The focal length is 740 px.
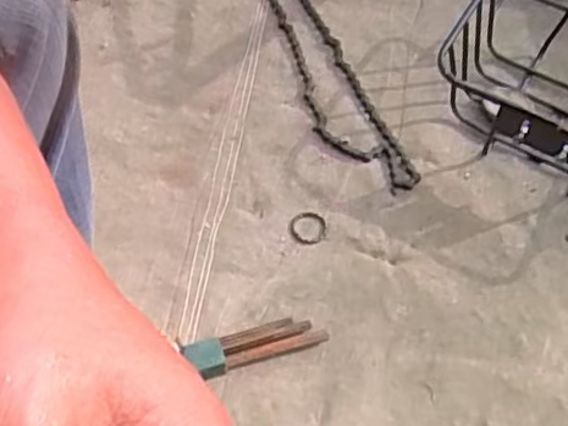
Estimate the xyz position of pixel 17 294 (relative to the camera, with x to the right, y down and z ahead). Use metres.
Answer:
(-0.066, 0.020, 0.183)

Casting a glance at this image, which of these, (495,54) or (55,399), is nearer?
(55,399)

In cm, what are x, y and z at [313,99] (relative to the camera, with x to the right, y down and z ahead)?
(3.2, -12.7, 82.4)

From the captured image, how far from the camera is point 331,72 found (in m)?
0.841

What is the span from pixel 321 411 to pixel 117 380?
1.700 ft

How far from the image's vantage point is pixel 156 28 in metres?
0.881

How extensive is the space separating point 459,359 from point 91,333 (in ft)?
1.832

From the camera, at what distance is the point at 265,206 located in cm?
76.2

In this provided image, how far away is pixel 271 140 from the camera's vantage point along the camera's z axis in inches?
31.46

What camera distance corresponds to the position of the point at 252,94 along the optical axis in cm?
81.8

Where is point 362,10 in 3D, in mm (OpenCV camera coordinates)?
(92, -240, 874)

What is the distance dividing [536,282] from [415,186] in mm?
146

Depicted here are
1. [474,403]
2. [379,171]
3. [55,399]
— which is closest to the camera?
[55,399]

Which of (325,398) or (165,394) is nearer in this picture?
(165,394)

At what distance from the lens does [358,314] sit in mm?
709

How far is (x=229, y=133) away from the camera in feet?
2.615

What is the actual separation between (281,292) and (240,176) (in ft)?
0.436

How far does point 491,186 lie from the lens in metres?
0.774

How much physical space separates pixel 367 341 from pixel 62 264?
0.530 m

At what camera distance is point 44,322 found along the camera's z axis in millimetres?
179

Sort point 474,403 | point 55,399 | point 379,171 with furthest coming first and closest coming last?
point 379,171, point 474,403, point 55,399

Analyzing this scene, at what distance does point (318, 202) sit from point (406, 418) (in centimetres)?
22.5

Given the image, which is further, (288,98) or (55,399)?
(288,98)
